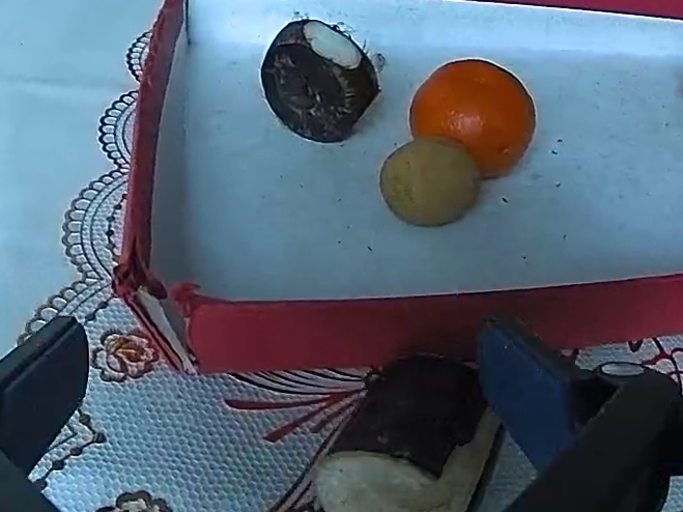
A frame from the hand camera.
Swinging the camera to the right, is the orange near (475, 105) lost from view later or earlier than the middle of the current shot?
later
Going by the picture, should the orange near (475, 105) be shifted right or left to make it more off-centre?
right
